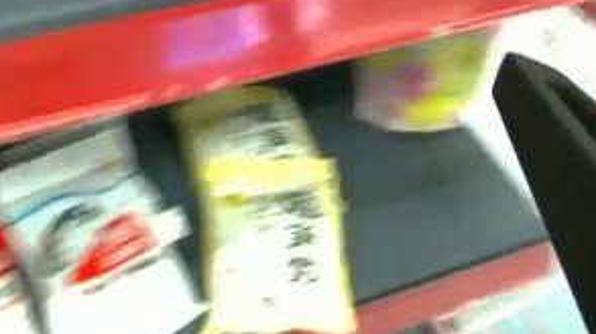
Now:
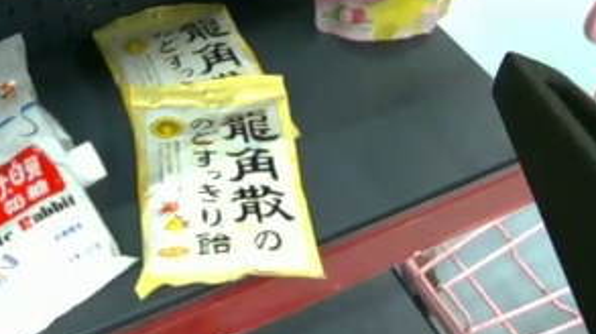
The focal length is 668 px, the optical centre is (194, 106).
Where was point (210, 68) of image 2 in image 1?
[271, 149]
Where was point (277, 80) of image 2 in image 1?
[327, 163]
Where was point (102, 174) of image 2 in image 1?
[182, 235]
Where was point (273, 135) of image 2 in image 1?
[319, 213]
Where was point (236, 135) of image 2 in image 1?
[288, 211]
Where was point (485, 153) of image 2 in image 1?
[499, 237]
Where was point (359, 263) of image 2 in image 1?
[388, 322]
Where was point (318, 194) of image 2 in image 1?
[358, 262]
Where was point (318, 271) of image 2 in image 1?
[353, 328]
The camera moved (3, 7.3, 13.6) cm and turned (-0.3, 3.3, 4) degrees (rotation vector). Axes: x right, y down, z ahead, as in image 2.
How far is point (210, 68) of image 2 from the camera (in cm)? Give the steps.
In image 1: (271, 149)
Lens distortion: small
Corrected for the turn = (271, 149) rotated by (0.3, -3.3, -4) degrees = (235, 141)
Parallax in y = 141 - 68 = 73 px
Pixels from centre = 141 - 106 = 35 px
Depth = (focal length * move down - pixels from centre * move ahead) / parallax = (668 * 7.3 - 35 * 13.6) / 73 = (4876.4 - 476) / 73 = 4400.4 / 73 = 60.3 cm
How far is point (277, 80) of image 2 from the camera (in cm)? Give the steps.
In image 1: (327, 163)
Lens distortion: small
Corrected for the turn = (327, 163) rotated by (0.3, -3.3, -4) degrees = (291, 151)
Parallax in y = 151 - 80 = 71 px
Pixels from centre = 151 - 106 = 45 px
Depth = (focal length * move down - pixels from centre * move ahead) / parallax = (668 * 7.3 - 45 * 13.6) / 71 = (4876.4 - 612) / 71 = 4264.4 / 71 = 60.1 cm
